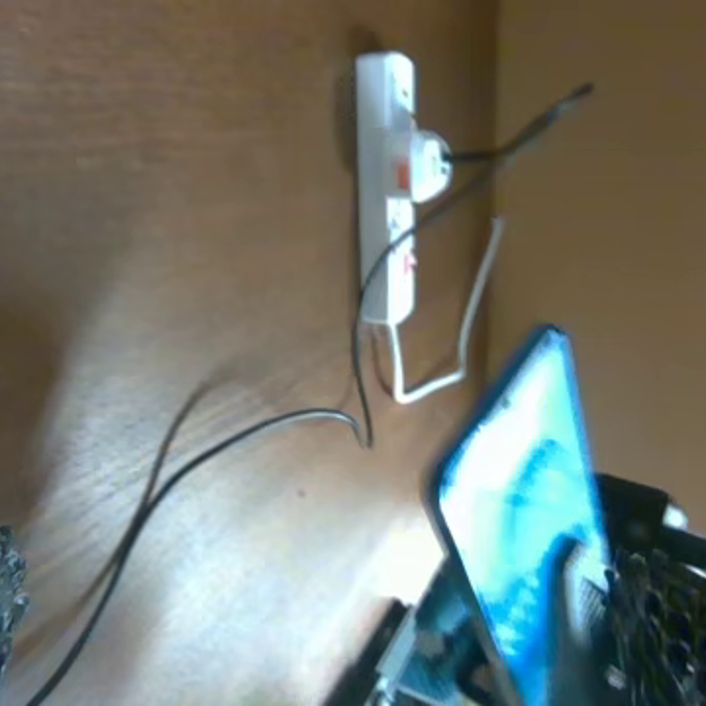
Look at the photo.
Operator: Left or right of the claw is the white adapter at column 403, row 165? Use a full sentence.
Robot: For alignment with the white adapter at column 403, row 165, the direction of travel is right.
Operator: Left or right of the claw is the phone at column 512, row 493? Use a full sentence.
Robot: For alignment with the phone at column 512, row 493, the direction of travel is right.
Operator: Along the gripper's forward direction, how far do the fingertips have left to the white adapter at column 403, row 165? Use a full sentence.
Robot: Projected onto the approach axis, the distance from the fingertips to the white adapter at column 403, row 165 comes to 40.0 centimetres.
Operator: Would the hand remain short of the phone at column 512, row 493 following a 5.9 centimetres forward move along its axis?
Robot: Yep
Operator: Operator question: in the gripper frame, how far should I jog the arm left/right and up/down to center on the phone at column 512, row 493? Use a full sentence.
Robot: Aligning the claw with the phone at column 512, row 493 in the gripper's frame takes 5.8 centimetres right and 5.4 centimetres down.
